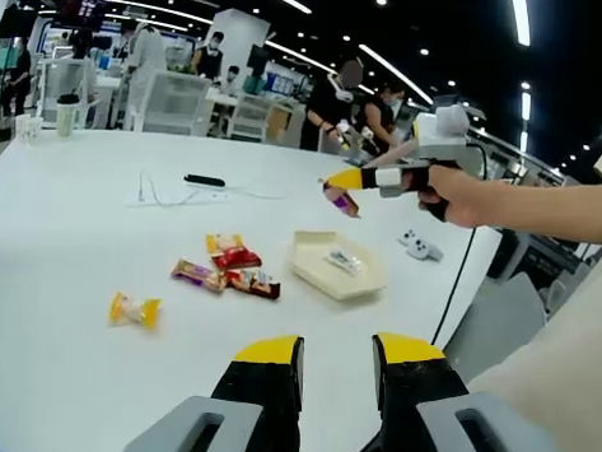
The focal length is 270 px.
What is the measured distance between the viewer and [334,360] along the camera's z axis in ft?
1.118

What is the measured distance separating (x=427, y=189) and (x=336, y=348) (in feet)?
0.842

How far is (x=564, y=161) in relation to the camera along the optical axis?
3.454 meters

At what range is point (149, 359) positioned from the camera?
249 millimetres

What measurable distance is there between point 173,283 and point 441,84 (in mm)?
5634

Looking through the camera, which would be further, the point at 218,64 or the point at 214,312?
the point at 218,64

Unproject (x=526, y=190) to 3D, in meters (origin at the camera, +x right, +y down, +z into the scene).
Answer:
(0.276, -0.040, 0.246)

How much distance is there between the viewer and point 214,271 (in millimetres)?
406

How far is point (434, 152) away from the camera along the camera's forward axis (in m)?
0.299

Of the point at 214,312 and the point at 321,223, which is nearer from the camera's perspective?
the point at 214,312

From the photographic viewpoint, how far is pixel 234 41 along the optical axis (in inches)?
173.42

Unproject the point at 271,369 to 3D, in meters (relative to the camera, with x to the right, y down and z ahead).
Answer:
(-0.011, 0.046, 0.079)

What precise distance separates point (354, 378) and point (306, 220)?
1.486ft

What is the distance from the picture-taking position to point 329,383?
11.96 inches

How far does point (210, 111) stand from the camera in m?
2.680

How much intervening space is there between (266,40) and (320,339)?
604.3 centimetres

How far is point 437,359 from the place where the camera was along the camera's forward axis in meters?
0.079

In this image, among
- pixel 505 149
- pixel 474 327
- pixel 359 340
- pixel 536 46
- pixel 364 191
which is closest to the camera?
pixel 359 340

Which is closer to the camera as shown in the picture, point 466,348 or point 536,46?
point 466,348

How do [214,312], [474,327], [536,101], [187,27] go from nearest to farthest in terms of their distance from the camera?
[214,312] → [474,327] → [536,101] → [187,27]

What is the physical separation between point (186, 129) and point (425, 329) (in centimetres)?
186.5

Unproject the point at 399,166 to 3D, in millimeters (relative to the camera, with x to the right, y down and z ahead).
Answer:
(124, -76, 322)

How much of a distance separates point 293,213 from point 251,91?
11.653 feet
